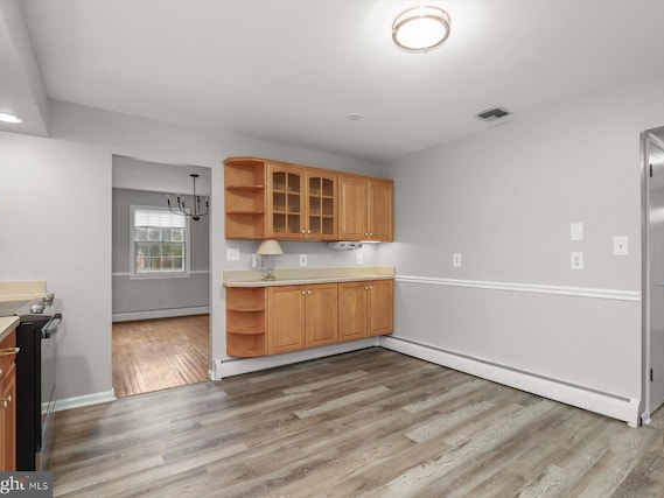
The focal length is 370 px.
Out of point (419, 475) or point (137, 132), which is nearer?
point (419, 475)

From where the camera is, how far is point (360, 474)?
206 centimetres

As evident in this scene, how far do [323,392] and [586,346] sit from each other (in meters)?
2.18

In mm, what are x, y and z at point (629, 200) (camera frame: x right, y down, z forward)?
(2176, -358, 2616)

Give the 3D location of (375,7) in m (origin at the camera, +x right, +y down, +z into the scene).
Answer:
(0.22, -1.22, 1.86)

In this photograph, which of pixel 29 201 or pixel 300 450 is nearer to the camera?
pixel 300 450

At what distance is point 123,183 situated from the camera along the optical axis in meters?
6.14

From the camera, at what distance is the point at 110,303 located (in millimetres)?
3251

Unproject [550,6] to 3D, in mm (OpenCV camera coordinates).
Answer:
(1101, -1223, 1820)

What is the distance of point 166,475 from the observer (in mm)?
2090

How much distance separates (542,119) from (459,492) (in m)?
2.94

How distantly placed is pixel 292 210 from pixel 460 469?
277 centimetres

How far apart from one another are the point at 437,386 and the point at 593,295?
150 centimetres

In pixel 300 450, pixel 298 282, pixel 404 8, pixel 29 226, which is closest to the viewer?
pixel 404 8

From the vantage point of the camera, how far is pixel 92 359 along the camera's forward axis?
3141 mm

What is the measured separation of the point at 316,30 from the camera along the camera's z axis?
2.07 metres

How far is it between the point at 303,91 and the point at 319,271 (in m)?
2.23

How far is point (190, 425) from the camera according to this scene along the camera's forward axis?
8.83 ft

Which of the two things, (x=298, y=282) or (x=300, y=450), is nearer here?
(x=300, y=450)

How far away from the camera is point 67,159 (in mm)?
3067

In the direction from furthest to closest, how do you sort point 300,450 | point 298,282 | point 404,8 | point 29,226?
point 298,282
point 29,226
point 300,450
point 404,8

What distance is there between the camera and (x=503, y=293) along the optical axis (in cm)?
345

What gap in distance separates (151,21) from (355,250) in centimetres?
332
